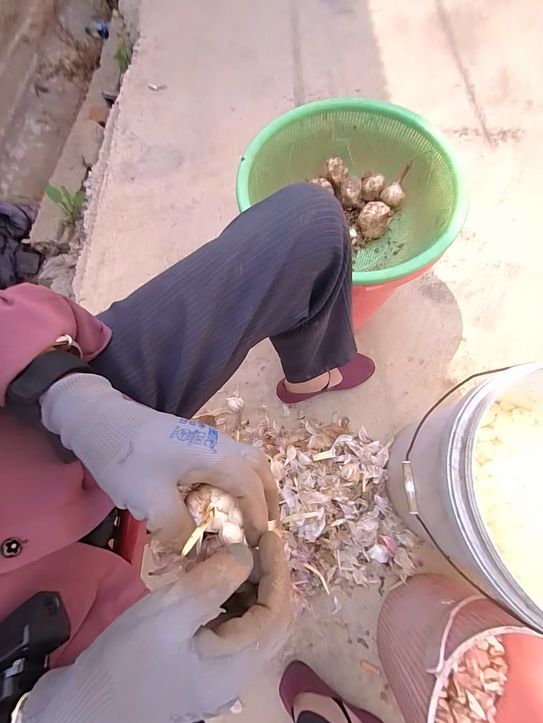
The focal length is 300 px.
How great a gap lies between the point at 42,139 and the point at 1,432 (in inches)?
74.98

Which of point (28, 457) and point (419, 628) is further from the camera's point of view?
point (419, 628)

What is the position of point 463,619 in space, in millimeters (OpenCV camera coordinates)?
(264, 356, 416)

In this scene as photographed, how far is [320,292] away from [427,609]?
528 millimetres

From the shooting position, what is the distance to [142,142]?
3.282ft

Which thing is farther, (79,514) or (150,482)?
(79,514)

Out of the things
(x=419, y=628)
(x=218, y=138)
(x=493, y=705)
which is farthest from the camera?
(x=218, y=138)

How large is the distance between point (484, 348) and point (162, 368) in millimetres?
771

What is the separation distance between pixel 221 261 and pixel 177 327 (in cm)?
7.7

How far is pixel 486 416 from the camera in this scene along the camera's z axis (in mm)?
519

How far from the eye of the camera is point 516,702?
0.503 meters

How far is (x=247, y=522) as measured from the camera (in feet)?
0.702

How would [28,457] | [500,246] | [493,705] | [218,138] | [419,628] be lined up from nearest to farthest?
[28,457] → [419,628] → [493,705] → [500,246] → [218,138]

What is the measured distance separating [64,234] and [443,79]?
143.3 cm

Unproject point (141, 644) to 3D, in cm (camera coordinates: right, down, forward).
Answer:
(-7.1, 15.5, 16.4)

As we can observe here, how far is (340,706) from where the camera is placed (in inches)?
19.32

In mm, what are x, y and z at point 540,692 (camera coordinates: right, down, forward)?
(426, 524, 477)

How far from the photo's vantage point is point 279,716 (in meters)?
0.530

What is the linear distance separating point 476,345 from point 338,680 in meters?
0.758

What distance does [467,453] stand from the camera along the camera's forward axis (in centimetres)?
34.2

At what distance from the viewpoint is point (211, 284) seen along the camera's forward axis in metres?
0.286

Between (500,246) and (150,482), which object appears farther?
(500,246)

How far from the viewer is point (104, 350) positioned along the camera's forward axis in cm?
30.2
